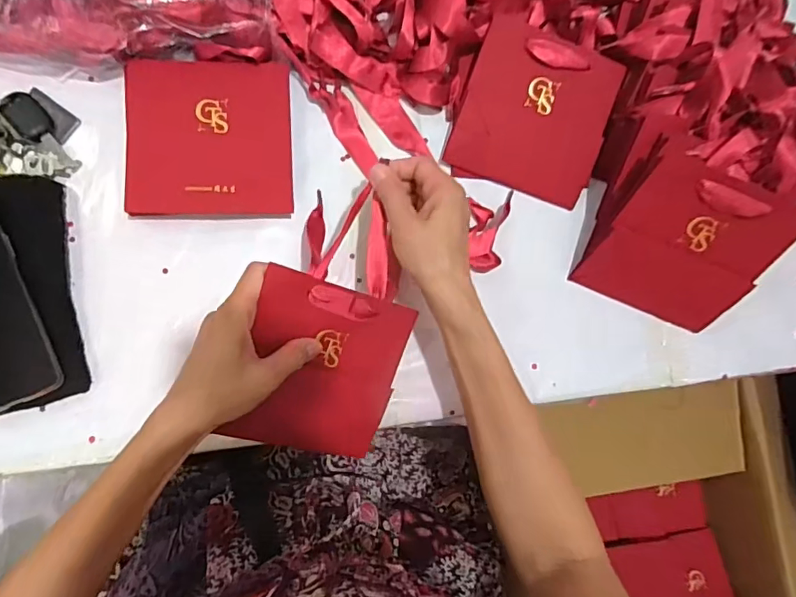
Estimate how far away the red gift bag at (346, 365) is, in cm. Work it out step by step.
Endpoints: (345, 287), (296, 449)
True span ~ 13.5 cm
Span in pixels = sqrt((345 - 296)**2 + (449 - 287)**2) = 169 px
Focal length ~ 500 px
Distance from the camera = focal length * true span / span in pixels = 500 * 13.5 / 169 = 39.9 cm
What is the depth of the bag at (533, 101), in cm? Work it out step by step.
Endpoints: (550, 32), (500, 184)
True span ~ 15.3 cm
Span in pixels = sqrt((550 - 500)**2 + (184 - 32)**2) = 160 px
Distance from the camera = focal length * true span / span in pixels = 500 * 15.3 / 160 = 47.8 cm
